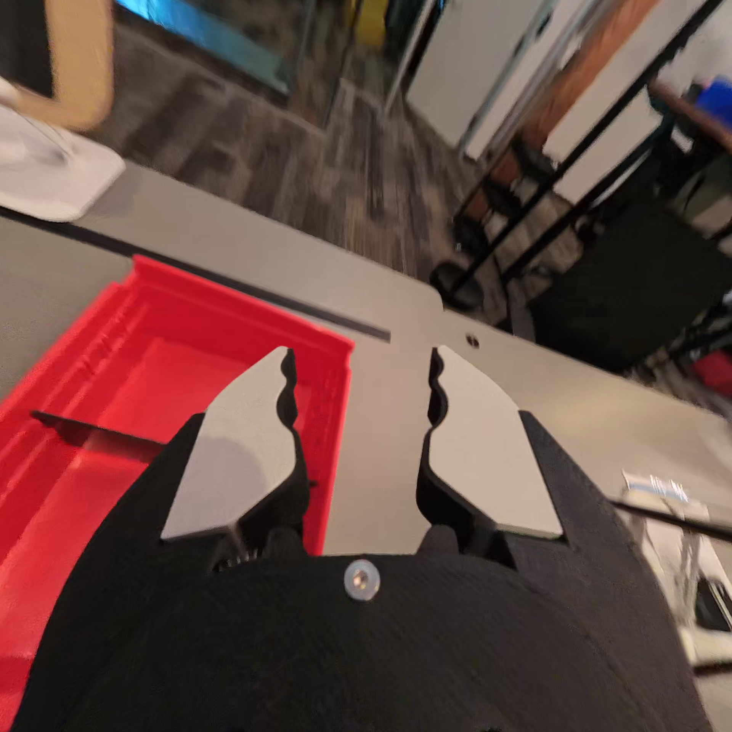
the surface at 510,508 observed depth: 0.07 meters
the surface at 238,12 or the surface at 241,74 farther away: the surface at 238,12
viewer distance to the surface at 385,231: 2.02 meters
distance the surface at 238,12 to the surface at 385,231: 2.83 meters
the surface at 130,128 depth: 1.50 meters
